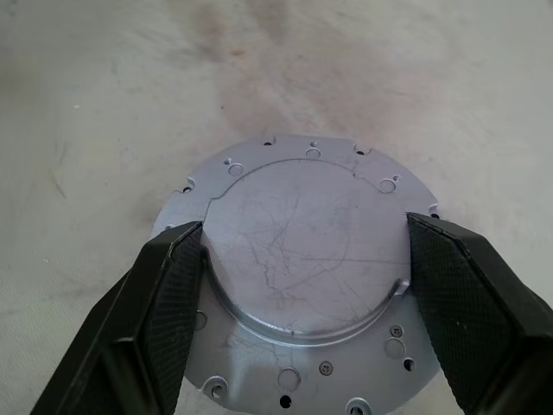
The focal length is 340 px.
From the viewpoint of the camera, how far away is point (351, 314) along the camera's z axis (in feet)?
0.277

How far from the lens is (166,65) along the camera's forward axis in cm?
16.4

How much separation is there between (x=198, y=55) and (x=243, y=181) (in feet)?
0.311

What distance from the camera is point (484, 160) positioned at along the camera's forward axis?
148mm

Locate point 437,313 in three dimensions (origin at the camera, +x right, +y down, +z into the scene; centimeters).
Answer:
(3.9, 2.5, 8.0)

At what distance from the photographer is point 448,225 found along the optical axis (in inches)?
3.42

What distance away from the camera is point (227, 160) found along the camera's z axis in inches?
4.54

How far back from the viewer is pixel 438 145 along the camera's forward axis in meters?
0.151

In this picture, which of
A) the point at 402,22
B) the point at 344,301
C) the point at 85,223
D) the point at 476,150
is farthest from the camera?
the point at 402,22

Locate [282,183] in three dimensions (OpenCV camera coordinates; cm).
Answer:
(0.3, -0.7, 10.7)

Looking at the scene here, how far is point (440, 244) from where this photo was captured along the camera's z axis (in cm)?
8.1

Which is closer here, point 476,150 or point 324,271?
point 324,271

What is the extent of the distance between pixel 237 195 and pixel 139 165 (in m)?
0.054

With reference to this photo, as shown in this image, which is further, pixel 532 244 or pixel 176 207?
pixel 532 244

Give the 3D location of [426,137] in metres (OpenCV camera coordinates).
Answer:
(0.070, -0.032, 0.153)

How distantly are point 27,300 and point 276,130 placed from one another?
11.1 cm

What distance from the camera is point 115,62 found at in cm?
16.1

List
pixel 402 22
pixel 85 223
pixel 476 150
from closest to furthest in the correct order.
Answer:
pixel 85 223 < pixel 476 150 < pixel 402 22

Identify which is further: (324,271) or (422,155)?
(422,155)

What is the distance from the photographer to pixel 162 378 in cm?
6.5

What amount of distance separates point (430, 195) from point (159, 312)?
87 millimetres

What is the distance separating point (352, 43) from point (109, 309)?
0.576 feet

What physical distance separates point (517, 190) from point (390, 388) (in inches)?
4.28
